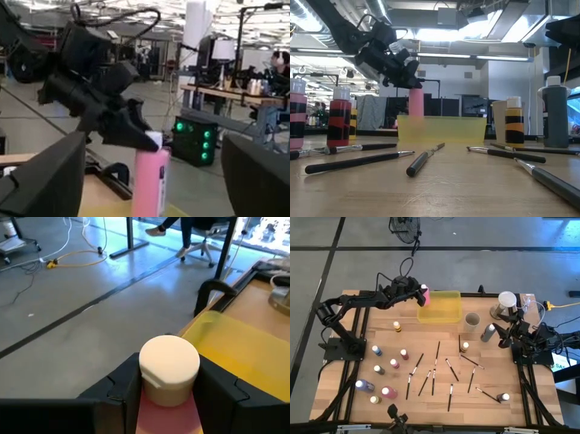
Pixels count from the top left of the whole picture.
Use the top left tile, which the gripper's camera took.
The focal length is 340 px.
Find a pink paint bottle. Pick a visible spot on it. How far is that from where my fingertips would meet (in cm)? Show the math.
Where the fingertips would meet: at (158, 147), depth ≈ 10.9 cm
Pink paint bottle: at (150, 191), depth ≈ 50.2 cm
Ahead = object depth - fingertip depth = 50.2 - 10.9 = 39.3 cm
Right of the fingertips ≈ 2.6 cm
Down from the fingertips ≈ 13.3 cm
Straight-line distance = sqrt(ahead^2 + right^2 + down^2) = sqrt(39.3^2 + 2.6^2 + 13.3^2) = 41.6 cm
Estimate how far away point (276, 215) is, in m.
0.075
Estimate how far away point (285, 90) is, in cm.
349.4
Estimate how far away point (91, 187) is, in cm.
75.7
